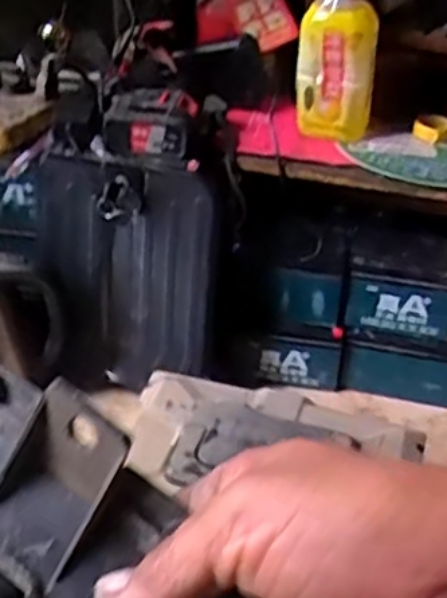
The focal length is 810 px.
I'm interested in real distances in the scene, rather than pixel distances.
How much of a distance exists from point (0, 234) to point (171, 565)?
87.8 centimetres

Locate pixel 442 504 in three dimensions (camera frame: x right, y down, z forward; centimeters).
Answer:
(6.2, 5.8, 22.8)

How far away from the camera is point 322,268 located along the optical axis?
3.348 feet

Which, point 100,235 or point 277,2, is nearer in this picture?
point 100,235

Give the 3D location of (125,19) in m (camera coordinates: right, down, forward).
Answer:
(-0.142, -0.406, 1.181)

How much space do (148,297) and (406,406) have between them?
386mm

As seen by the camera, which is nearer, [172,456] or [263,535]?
[263,535]

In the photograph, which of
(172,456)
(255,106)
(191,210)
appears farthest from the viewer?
(255,106)

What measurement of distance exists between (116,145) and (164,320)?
231 millimetres

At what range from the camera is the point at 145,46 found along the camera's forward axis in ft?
3.823

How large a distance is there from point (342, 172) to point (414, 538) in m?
0.837

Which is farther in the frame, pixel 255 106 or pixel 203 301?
pixel 255 106

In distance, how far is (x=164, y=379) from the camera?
0.962 m

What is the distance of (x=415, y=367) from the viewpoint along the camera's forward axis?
1.074 m

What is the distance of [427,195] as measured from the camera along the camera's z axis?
101.3cm

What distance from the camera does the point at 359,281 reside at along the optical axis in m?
1.028

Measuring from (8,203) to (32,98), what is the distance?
13.9 centimetres

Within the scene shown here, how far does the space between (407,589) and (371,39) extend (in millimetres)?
911

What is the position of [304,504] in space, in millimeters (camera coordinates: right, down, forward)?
(23, 58, 231)

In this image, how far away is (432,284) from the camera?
1018 mm

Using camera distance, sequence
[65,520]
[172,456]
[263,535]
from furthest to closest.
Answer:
[172,456] → [65,520] → [263,535]

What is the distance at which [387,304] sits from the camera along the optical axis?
3.420 ft

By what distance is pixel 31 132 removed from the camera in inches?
40.42
